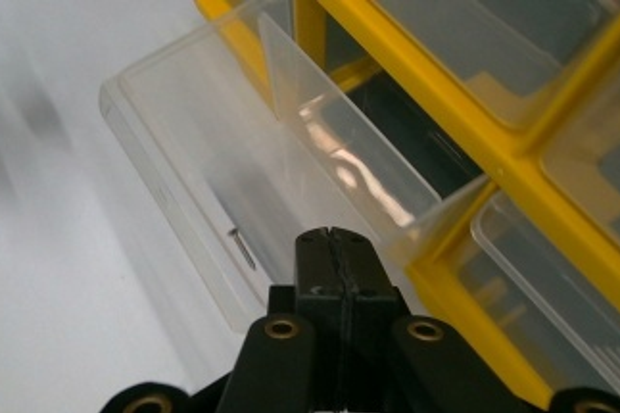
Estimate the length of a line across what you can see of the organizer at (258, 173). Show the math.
True span ~ 8.1 cm
Edge pixels: (165, 213), (349, 102)
Span in the image = sqrt((349 - 165)**2 + (213 - 102)**2) = 215 px
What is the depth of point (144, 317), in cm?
23.3
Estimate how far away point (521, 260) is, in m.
0.133
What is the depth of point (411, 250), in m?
0.178
